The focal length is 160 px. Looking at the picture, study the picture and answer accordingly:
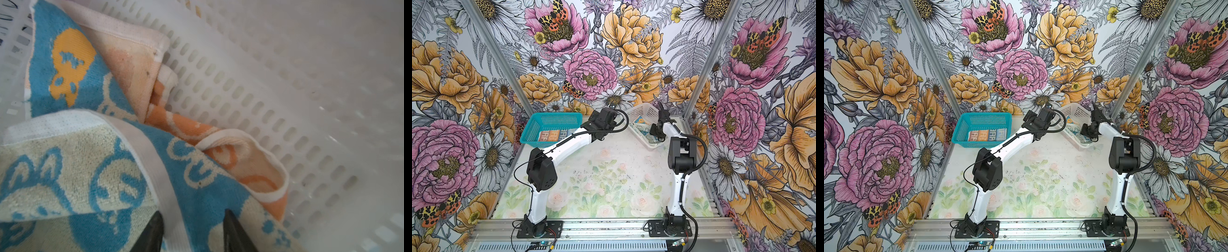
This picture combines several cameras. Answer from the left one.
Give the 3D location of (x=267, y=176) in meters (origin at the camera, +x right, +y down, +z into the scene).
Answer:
(0.046, 0.034, 0.114)

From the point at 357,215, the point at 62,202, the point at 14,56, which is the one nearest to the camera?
the point at 62,202

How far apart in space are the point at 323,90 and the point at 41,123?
0.206 metres

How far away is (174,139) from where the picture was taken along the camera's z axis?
107mm

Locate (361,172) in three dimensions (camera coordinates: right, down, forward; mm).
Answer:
(111, 31, 115)

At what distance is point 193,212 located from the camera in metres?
0.097

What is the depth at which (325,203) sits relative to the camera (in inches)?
4.66

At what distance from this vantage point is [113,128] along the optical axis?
0.304ft

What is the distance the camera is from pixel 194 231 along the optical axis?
94 mm

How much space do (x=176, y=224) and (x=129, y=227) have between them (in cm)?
4.3

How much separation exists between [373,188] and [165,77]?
171 millimetres

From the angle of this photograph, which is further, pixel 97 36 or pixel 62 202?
pixel 97 36

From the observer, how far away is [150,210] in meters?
0.106

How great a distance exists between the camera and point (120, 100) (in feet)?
0.391

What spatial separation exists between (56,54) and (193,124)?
0.126 meters

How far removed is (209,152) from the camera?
0.120 metres

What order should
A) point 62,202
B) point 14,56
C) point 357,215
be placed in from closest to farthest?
point 62,202, point 357,215, point 14,56

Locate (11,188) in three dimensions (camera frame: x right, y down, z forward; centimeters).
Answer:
(-12.6, 3.8, 9.6)

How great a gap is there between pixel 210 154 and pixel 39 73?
0.156m

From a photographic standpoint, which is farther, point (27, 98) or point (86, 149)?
point (27, 98)

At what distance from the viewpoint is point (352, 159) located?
0.116 meters

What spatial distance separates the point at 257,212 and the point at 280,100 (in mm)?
78

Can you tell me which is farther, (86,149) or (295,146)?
(295,146)
